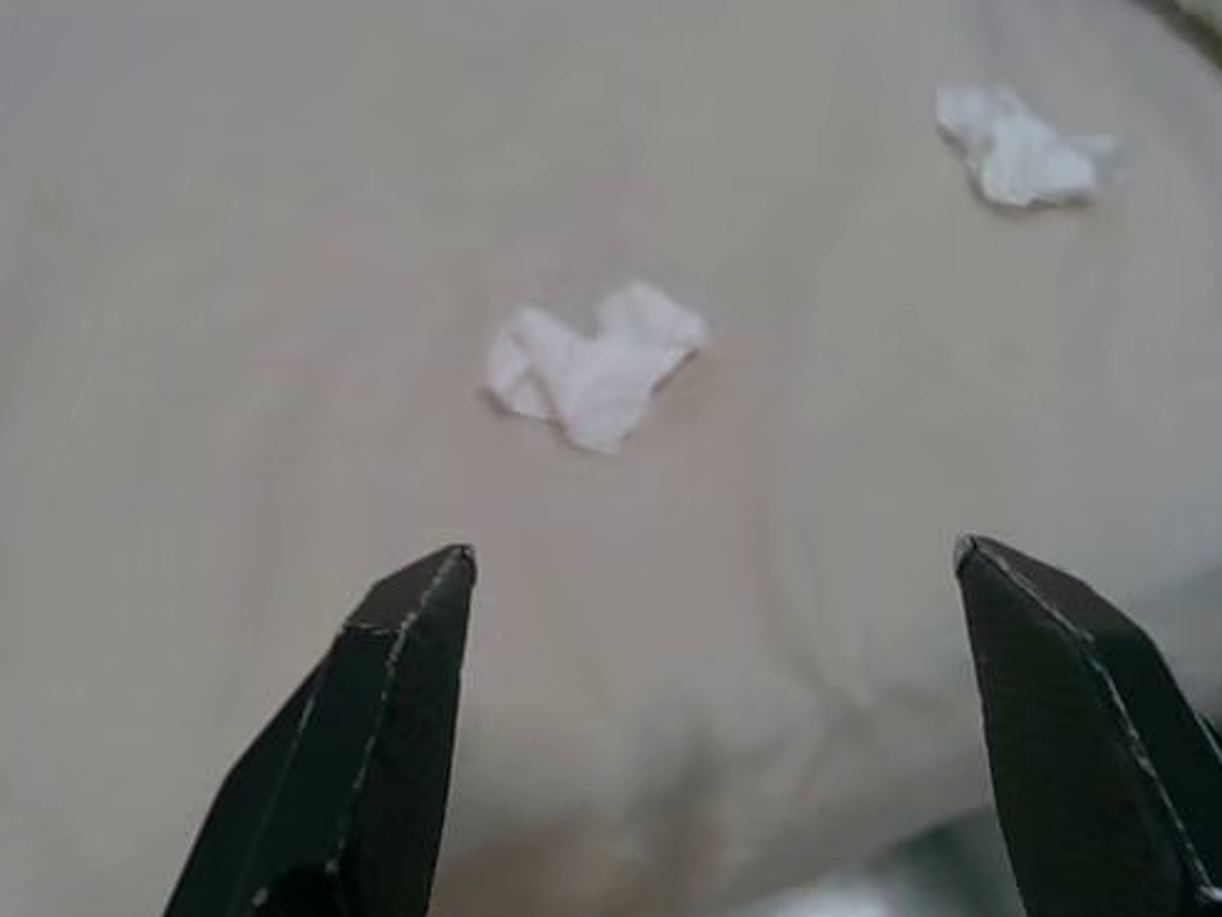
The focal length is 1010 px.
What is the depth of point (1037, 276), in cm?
32.7
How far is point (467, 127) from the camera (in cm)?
40.3
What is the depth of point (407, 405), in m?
0.337
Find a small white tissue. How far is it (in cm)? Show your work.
Position in the image: (549, 375)
Endpoints: (536, 417), (646, 283)
Apparent size = √((646 - 536)² + (417 - 283)²) = 173 px
True size ≈ 6.0 cm
Depth = focal length × true size / apparent size = 1010 × 6.0 / 173 = 35.0 cm
